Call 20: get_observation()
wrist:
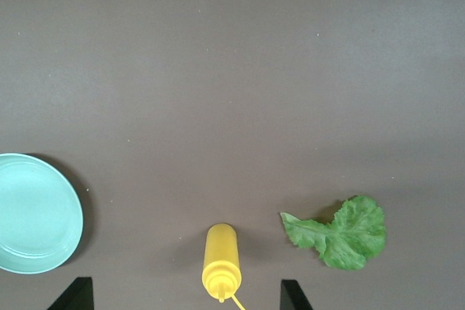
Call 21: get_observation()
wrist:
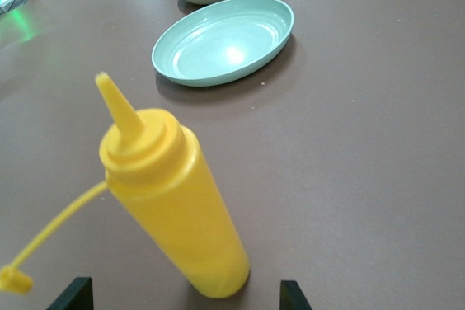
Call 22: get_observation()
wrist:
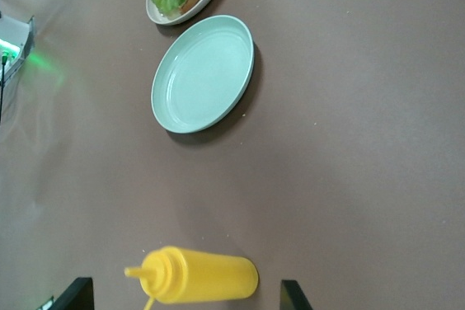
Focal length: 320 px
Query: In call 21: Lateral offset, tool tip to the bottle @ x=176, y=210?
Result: Left 0.005 m
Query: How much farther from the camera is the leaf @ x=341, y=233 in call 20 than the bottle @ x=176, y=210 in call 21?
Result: 0.349 m
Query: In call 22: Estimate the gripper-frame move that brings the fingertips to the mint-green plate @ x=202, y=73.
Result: Right 0.001 m, up 0.174 m, forward 0.378 m
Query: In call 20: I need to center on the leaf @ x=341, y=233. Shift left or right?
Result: Right
